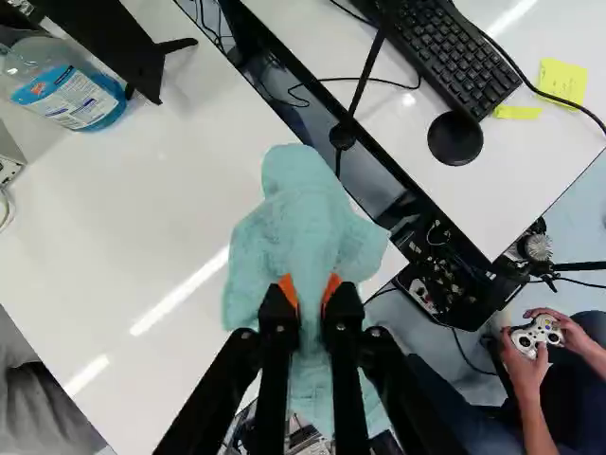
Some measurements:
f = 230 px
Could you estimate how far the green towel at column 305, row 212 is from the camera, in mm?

157 millimeters.

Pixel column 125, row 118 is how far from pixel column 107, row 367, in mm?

Best guess: 419 millimeters.

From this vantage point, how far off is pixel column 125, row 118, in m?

Looks like 0.378 meters.

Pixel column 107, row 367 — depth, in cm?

36.9 centimeters from the camera.

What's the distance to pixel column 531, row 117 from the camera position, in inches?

Approximately 13.8 inches.

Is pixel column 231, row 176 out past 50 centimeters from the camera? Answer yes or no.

no

